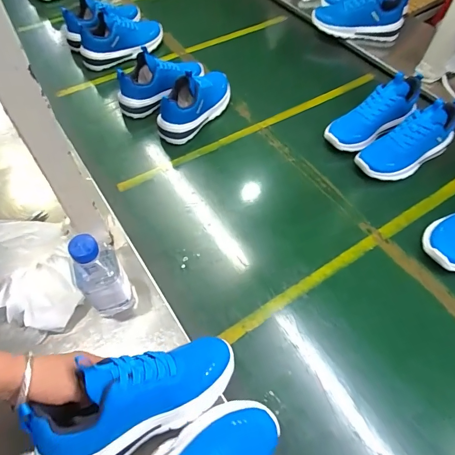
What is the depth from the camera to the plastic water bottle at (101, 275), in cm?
46.9
